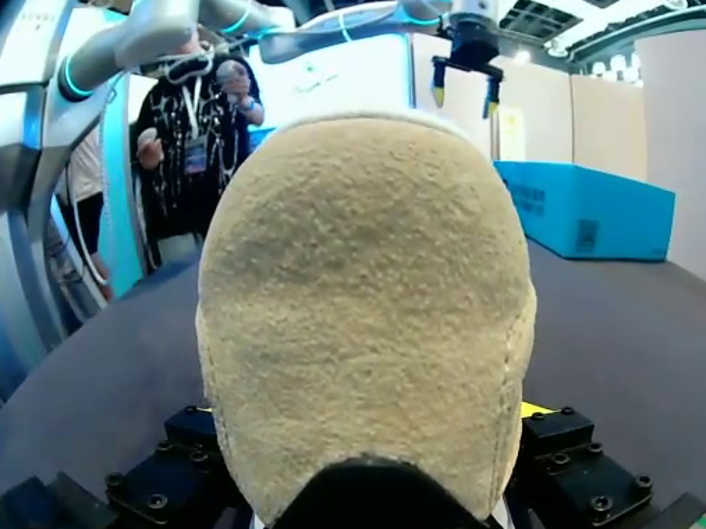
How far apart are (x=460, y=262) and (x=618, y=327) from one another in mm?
253

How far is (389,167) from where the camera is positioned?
5.1cm

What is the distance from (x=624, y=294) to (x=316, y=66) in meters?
1.938

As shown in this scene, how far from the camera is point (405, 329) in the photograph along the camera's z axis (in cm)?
5.1

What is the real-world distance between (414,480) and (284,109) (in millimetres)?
1975

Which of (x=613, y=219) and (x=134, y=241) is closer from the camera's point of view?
(x=613, y=219)

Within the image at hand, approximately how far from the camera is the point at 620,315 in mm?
194

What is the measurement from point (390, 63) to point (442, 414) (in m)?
1.998

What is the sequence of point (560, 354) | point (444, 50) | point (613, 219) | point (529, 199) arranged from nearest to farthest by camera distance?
point (560, 354), point (613, 219), point (529, 199), point (444, 50)

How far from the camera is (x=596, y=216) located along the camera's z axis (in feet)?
1.055

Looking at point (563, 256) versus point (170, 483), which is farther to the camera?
point (563, 256)

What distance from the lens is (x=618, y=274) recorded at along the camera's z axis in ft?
0.929

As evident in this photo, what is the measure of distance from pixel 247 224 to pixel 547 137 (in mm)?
2626

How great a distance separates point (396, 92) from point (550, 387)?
1.887 meters

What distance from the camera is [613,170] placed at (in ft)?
4.768

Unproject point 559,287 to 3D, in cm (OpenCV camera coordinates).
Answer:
(22.5, 2.1, 26.4)

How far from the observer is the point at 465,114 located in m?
1.804

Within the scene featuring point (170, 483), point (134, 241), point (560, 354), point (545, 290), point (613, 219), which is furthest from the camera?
point (134, 241)

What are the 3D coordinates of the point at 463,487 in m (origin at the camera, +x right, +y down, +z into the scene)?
(0.022, 0.046, 0.044)

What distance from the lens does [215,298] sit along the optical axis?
0.058 metres

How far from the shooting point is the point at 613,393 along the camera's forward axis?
0.375 feet

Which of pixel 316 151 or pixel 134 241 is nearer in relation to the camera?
pixel 316 151

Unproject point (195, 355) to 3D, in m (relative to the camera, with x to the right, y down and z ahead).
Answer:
(-0.123, 0.067, 0.195)
